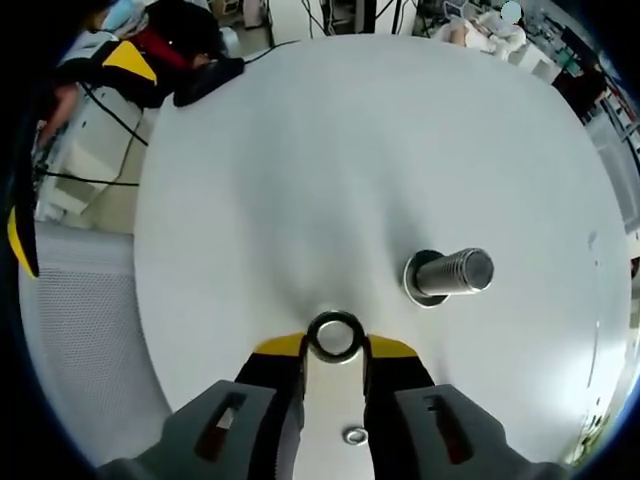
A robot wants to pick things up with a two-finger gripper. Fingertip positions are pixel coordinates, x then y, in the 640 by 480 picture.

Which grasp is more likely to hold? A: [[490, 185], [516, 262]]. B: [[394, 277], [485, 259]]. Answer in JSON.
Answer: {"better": "B", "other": "misses"}

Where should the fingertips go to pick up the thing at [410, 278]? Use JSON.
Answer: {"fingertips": [[437, 238], [446, 314]]}

